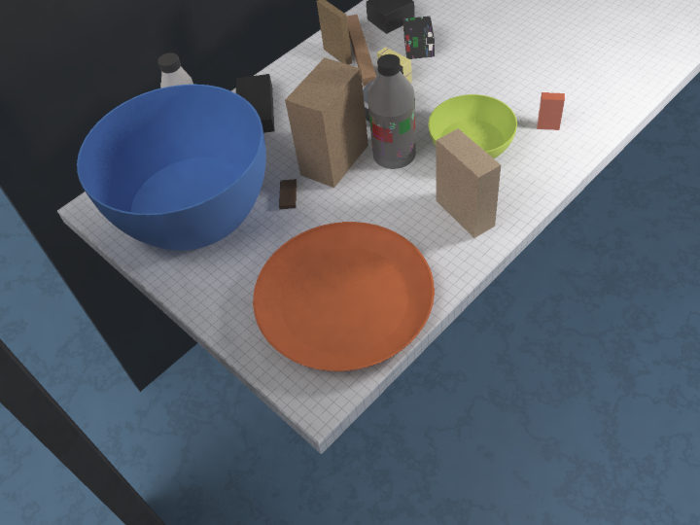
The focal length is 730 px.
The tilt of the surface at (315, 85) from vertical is 90°.
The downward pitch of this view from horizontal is 52°.
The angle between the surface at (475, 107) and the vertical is 24°.
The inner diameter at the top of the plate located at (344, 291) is 22.5cm.
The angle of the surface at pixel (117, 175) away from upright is 22°.
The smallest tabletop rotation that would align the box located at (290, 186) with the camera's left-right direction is 89°.
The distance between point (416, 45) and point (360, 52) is 9.4cm.
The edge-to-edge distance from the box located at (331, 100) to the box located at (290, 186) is 1.4cm.
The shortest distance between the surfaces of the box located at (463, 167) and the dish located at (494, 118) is 3.2cm.
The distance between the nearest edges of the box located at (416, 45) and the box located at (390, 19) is 2.7cm.
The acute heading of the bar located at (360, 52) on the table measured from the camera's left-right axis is 80°.
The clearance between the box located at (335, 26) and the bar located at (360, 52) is 0.8cm.
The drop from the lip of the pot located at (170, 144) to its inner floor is 11.1cm.
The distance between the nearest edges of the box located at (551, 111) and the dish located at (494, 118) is 3.9cm.
